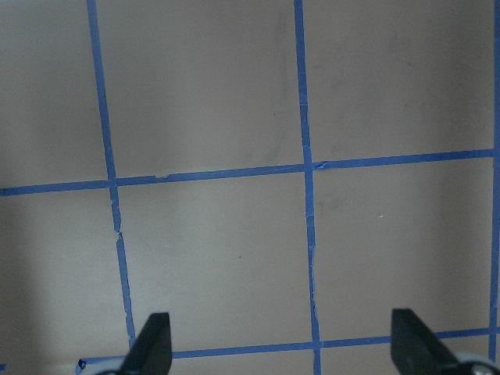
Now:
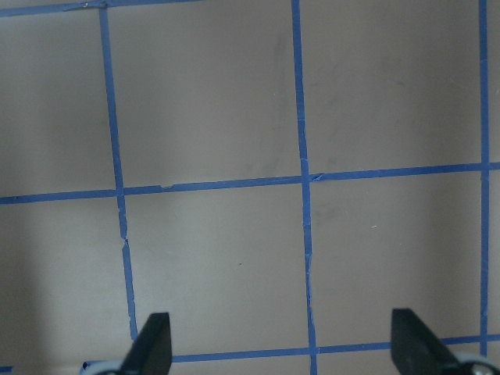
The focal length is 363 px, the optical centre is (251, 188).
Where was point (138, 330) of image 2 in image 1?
[136, 327]
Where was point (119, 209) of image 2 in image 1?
[112, 201]
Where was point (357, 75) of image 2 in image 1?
[363, 56]
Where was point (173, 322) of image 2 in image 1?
[171, 318]
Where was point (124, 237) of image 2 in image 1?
[118, 230]
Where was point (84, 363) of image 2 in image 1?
[80, 360]
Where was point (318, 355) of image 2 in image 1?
[322, 349]
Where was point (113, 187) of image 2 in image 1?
[105, 178]
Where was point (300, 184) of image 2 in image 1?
[302, 173]
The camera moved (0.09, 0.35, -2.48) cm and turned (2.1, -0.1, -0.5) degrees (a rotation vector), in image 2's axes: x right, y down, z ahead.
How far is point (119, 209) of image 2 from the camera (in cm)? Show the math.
In image 1: (112, 201)
Lens distortion: small
Corrected for the turn = (112, 201) rotated by (-2.1, 0.1, 0.5) degrees = (112, 213)
Disparity in x = 112 - 119 = -7 px, too small to triangulate
Depth ≈ 48.0 cm
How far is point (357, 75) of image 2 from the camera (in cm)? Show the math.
In image 1: (363, 56)
Lens distortion: small
Corrected for the turn = (363, 56) rotated by (-2.1, 0.1, 0.5) degrees = (363, 72)
Disparity in x = 363 - 357 = 6 px, too small to triangulate
Depth ≈ 46.3 cm
